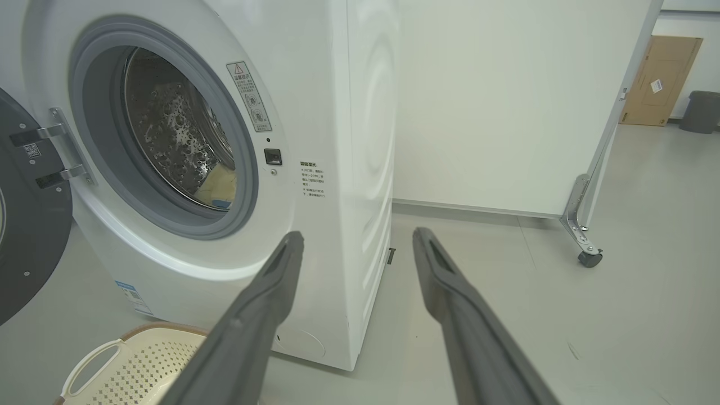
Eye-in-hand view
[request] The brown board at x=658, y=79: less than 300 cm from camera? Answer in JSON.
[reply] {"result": true}
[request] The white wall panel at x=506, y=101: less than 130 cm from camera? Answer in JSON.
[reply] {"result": true}
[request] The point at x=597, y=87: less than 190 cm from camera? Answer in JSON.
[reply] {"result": true}
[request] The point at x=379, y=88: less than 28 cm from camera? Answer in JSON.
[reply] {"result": false}
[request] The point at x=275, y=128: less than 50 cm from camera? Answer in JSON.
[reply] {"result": true}
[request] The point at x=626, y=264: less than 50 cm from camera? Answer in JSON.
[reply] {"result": false}
